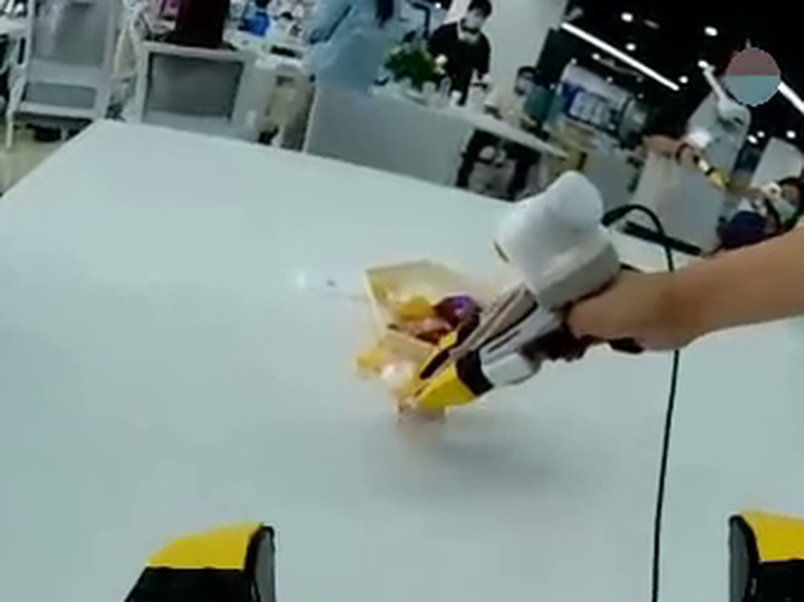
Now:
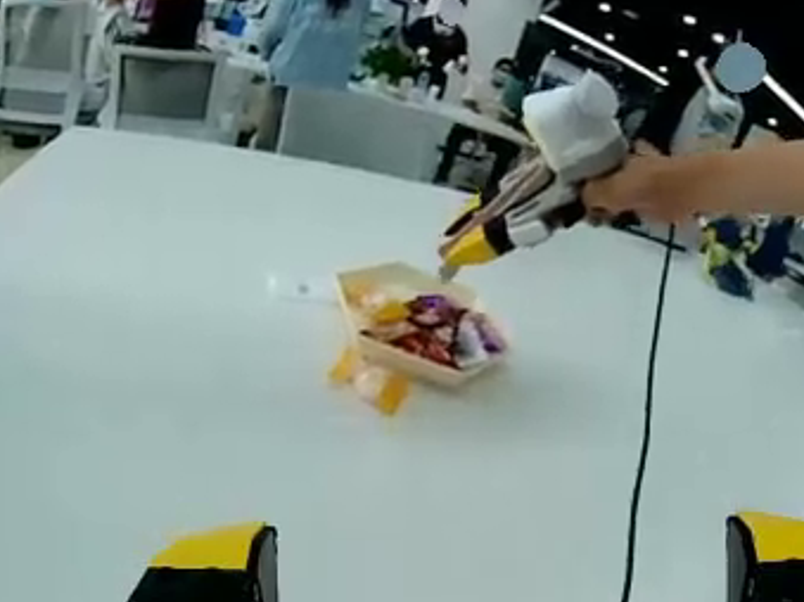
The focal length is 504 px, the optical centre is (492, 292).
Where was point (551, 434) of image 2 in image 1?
[570, 433]
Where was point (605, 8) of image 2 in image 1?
[627, 17]
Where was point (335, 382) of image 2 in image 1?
[364, 372]
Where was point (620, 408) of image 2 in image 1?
[637, 411]
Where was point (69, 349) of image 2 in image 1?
[98, 335]
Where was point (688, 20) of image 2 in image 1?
[710, 31]
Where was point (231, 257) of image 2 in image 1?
[258, 252]
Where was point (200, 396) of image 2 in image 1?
[228, 385]
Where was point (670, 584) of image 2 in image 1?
[683, 581]
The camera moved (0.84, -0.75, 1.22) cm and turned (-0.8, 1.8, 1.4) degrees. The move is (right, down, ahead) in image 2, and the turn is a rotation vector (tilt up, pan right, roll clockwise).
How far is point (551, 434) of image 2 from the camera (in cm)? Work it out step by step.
Same point in image 1: (570, 433)
Lens distortion: small
With the camera's turn undone = (570, 433) rotated by (0.8, -1.8, -1.4) degrees = (557, 423)
Shift in y = 423 - 434 = -11 px
Pixels from centre = 423 - 292 = 131 px
Depth = (focal length * move down - pixels from centre * move ahead) / shift = (504 * (-0.75) - 131 * 1.22) / (-11) = (-378 - 159.82) / (-11) = -537.82 / (-11) = 48.9 cm
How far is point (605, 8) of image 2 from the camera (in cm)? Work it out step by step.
Same point in image 1: (627, 17)
Lens distortion: too large to triangulate
Depth by eye: about 525.5 cm
